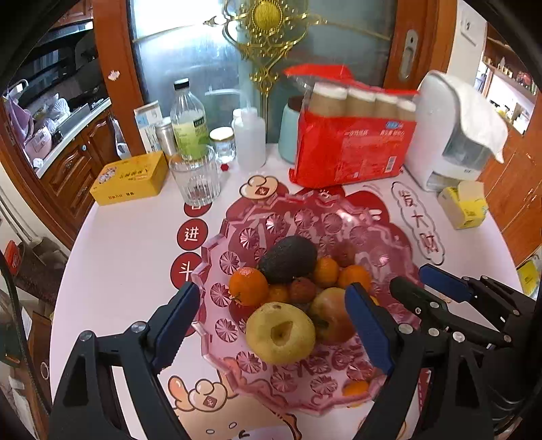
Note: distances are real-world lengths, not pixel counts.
The vector from the spot at pixel 174,312 to the spot at pixel 186,377 has a length of 19.8 cm.
The spot at pixel 193,179 has a depth from the camera of 32.1 cm.
The spot at pixel 186,377 has a depth from the camera of 20.0 cm.
Between the spot at pixel 284,88 and the spot at pixel 174,312, the object deeper in the scene is the spot at pixel 284,88.
Of the two, the spot at pixel 250,225 and the spot at pixel 259,198, the farther is the spot at pixel 259,198.
The real-world distance between the spot at pixel 250,225 and the spot at pixel 193,179 is approximately 13.4 cm.
